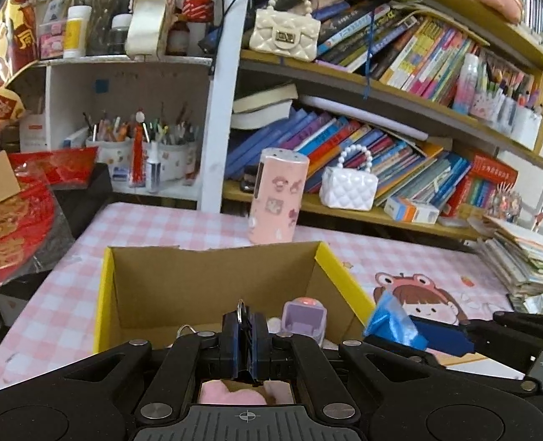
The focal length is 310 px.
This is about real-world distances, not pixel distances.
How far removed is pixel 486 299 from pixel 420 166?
351mm

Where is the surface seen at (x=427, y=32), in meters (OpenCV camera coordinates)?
(0.366, -0.438, 0.558)

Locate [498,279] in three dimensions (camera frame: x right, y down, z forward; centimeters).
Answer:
(58.0, 13.4, 62.7)

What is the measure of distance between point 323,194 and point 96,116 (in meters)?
0.66

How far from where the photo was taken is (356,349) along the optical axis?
0.09 m

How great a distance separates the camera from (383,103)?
0.68 m

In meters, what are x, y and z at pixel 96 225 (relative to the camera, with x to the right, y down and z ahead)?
(-0.319, 0.004, 0.506)

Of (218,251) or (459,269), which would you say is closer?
(218,251)

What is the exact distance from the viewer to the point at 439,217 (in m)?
0.75

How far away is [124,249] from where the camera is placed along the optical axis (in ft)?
0.90

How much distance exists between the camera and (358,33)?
54.6cm

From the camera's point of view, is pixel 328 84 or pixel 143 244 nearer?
pixel 143 244

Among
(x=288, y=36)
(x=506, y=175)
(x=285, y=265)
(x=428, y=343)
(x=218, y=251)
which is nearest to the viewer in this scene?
(x=428, y=343)

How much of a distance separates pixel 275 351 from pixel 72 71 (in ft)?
2.68

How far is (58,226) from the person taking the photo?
41.7 centimetres

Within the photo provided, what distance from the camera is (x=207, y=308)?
1.125ft

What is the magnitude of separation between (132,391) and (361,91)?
71.7 centimetres

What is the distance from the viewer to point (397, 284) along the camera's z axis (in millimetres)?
525

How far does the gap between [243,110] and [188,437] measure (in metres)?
0.61

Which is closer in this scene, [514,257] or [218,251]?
[218,251]

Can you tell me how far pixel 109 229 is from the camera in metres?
0.50

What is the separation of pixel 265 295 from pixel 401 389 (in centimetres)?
30.6

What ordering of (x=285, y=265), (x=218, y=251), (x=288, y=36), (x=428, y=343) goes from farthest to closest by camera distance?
(x=288, y=36), (x=285, y=265), (x=218, y=251), (x=428, y=343)
